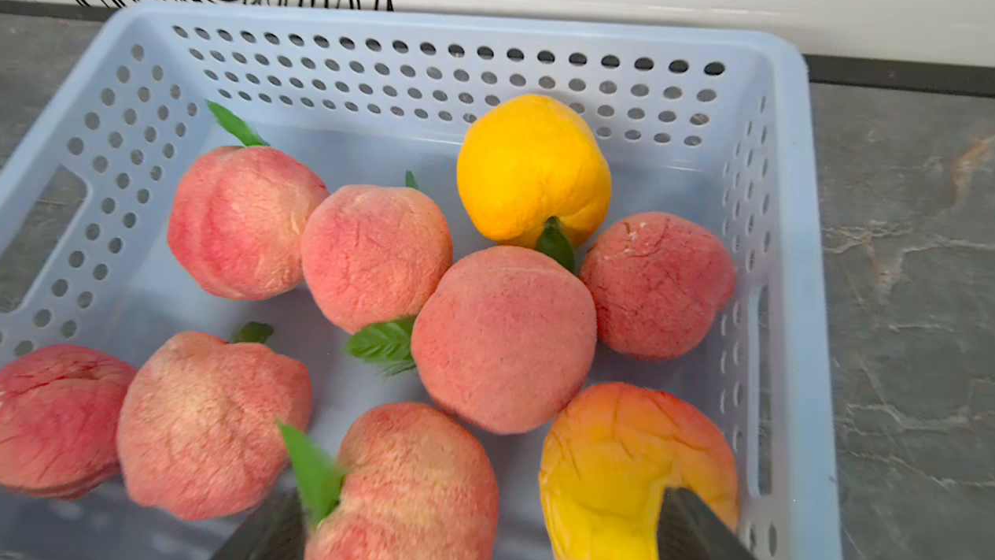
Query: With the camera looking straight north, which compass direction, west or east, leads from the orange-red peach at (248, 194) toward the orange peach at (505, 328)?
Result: east
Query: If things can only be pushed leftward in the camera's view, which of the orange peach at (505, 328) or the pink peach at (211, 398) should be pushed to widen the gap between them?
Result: the pink peach
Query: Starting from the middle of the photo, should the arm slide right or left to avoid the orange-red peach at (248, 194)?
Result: right
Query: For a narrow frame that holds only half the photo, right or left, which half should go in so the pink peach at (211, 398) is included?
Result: left
